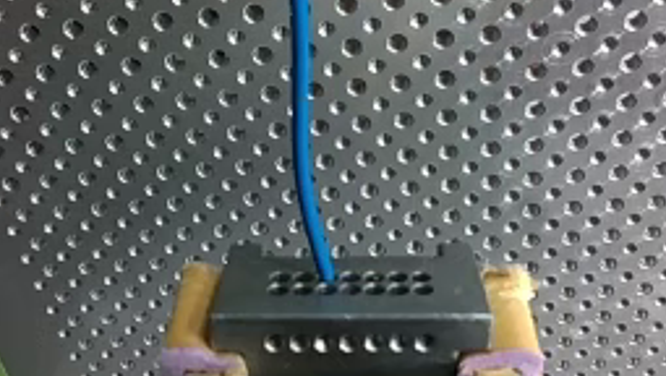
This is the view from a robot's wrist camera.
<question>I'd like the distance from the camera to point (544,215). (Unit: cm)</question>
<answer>About 39.6 centimeters.</answer>
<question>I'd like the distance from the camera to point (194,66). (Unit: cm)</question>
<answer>About 35.3 centimeters.</answer>
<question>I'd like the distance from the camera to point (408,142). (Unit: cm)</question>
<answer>About 37.3 centimeters.</answer>
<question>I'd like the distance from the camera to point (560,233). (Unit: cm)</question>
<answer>About 40.2 centimeters.</answer>
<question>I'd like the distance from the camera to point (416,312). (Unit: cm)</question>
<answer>About 11.0 centimeters.</answer>
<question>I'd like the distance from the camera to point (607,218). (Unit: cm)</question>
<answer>About 39.4 centimeters.</answer>
